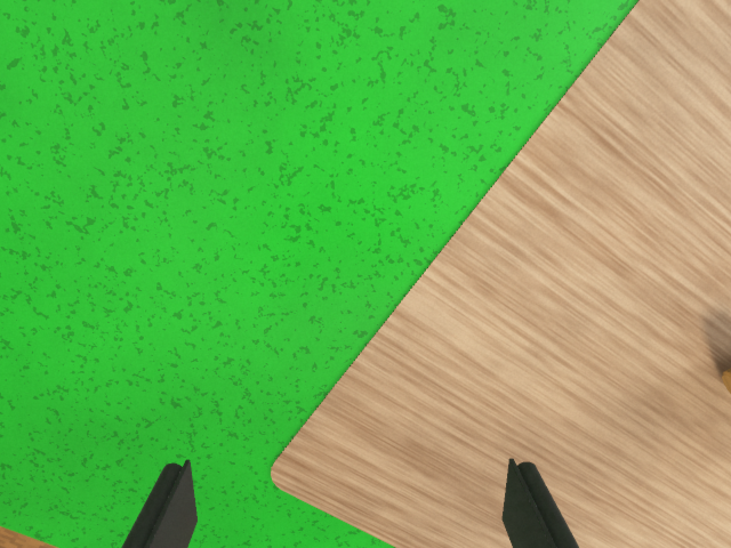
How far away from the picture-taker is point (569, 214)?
6.28 inches

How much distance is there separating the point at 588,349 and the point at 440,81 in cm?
10.9

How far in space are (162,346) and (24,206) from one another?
2.46 inches

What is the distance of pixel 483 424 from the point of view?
0.613ft

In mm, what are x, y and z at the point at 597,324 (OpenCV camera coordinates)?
(83, 18, 175)

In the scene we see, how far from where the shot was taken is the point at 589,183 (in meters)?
0.156

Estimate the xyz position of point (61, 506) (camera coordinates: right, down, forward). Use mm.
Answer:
(-123, 94, 190)

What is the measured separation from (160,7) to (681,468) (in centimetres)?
25.1

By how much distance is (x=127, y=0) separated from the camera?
0.131m

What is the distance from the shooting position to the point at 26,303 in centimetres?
15.9

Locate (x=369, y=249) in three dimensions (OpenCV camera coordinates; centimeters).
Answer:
(0.1, -0.8, 16.0)

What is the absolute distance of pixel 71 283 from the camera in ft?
0.517

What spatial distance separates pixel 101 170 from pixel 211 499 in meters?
0.134

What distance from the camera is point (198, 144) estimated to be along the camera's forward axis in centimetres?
14.5

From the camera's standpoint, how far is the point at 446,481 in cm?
19.6

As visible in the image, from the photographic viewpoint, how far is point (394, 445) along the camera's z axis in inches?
7.40

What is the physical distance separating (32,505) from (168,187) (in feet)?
0.477

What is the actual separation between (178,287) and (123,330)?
26 millimetres
